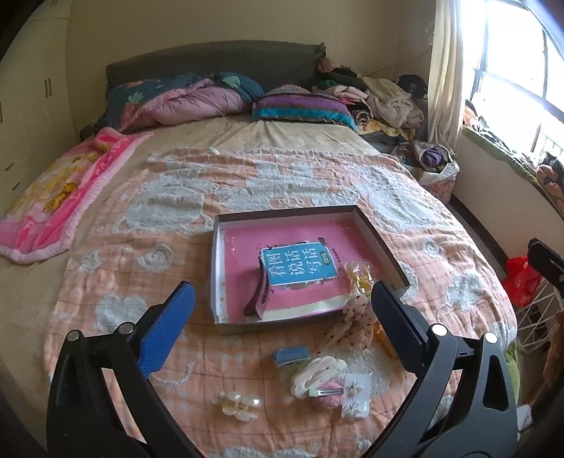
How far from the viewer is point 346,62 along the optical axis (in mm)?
1692

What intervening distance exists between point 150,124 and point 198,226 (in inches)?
40.66

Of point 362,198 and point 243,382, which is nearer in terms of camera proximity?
point 243,382

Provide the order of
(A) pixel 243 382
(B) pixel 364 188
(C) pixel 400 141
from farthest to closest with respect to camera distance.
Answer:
(C) pixel 400 141 → (B) pixel 364 188 → (A) pixel 243 382

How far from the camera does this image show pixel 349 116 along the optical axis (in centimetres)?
118.2

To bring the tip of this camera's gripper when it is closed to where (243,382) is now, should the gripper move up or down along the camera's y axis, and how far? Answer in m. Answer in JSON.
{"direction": "down", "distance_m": 0.165}

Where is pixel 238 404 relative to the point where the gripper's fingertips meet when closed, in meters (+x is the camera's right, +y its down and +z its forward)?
(-0.051, 0.178, 0.056)

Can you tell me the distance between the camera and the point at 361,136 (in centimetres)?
152.8

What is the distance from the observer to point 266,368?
0.235 meters

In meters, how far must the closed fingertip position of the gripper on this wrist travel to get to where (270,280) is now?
0.218

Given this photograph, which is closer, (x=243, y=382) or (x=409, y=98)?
(x=243, y=382)

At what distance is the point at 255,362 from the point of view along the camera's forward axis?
24.0 cm

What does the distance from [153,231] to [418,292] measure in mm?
541

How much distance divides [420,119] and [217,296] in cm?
200.0

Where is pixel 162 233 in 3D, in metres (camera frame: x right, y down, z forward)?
(-0.247, 0.019, 0.403)

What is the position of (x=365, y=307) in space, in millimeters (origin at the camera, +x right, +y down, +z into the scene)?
(105, 104, 245)

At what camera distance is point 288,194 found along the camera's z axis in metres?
0.545

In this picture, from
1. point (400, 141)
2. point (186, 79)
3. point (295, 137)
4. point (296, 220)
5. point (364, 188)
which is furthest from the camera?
point (400, 141)

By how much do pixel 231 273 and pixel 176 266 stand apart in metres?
0.102

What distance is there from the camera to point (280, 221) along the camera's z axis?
442mm

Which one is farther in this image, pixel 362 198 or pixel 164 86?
pixel 164 86

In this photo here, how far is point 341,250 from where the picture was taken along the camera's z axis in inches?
15.89

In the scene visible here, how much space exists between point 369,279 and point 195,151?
2.248 ft

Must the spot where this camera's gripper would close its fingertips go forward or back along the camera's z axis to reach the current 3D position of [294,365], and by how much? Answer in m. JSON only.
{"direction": "forward", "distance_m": 0.098}

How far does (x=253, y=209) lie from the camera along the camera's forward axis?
48.9 cm

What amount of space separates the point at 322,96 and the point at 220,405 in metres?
1.440

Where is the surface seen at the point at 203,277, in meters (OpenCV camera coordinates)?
(-0.129, 0.088, 0.335)
